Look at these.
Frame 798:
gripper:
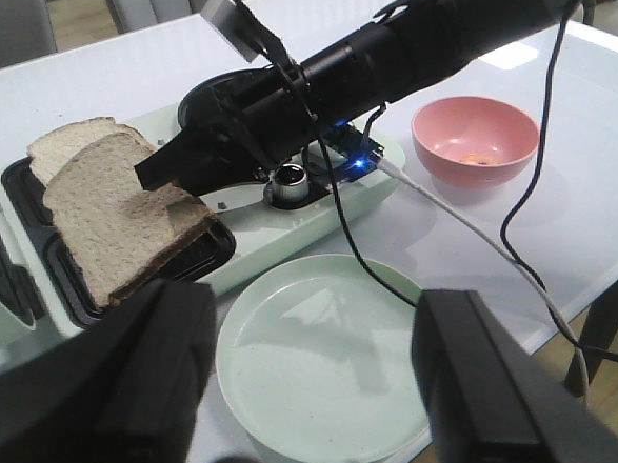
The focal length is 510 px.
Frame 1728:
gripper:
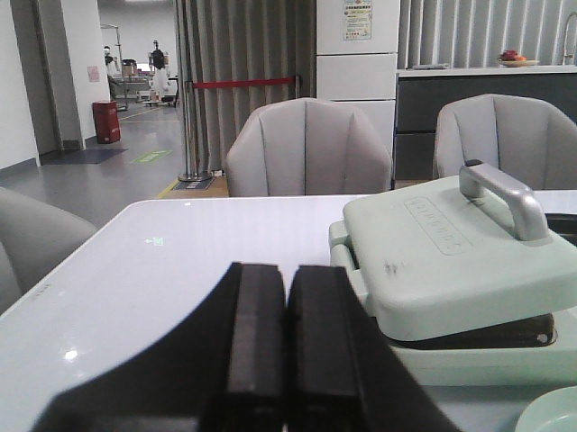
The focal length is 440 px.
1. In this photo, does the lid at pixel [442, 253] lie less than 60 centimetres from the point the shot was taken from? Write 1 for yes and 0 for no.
1
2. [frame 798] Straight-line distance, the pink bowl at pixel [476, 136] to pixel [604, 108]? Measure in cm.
21.0 centimetres
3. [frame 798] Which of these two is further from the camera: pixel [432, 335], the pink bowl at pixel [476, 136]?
The pink bowl at pixel [476, 136]
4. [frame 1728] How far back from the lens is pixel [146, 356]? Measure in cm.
7.4 centimetres
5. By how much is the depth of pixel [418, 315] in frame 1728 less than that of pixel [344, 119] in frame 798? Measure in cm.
5.3 centimetres
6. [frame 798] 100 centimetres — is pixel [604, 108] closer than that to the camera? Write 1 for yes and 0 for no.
1
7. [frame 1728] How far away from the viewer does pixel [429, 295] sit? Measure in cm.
33.5 centimetres
